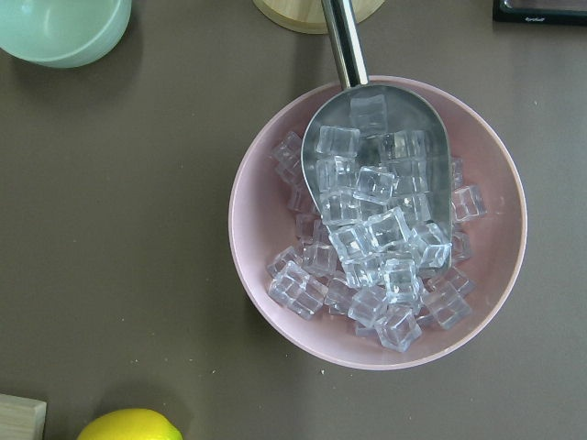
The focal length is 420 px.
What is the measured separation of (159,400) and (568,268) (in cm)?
38.1

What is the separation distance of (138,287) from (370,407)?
236mm

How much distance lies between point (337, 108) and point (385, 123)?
0.122 feet

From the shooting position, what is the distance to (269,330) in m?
0.384

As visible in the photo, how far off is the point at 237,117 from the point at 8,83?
237mm

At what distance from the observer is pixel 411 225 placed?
0.293 m

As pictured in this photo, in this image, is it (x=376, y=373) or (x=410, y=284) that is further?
(x=376, y=373)

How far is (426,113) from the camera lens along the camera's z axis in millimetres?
272

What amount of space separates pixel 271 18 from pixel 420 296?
288 millimetres

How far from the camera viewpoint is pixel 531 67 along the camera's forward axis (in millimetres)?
382

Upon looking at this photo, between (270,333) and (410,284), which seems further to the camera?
(270,333)

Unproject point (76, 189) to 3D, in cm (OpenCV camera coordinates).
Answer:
(-21.0, -2.8, 40.9)

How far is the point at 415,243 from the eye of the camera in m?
0.291

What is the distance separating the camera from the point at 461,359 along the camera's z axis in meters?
0.368

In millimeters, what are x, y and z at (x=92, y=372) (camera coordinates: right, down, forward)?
(-188, 143, 394)

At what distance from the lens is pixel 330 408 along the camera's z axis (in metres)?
0.374

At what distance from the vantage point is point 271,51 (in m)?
0.403

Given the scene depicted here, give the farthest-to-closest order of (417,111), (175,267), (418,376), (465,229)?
(175,267), (418,376), (465,229), (417,111)

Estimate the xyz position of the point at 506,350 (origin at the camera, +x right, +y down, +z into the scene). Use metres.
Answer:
(0.183, 0.114, 0.365)

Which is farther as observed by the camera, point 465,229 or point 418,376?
point 418,376

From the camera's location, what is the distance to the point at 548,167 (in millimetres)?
374

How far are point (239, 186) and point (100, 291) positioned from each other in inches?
7.81

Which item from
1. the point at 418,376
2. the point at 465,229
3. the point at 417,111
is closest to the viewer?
the point at 417,111
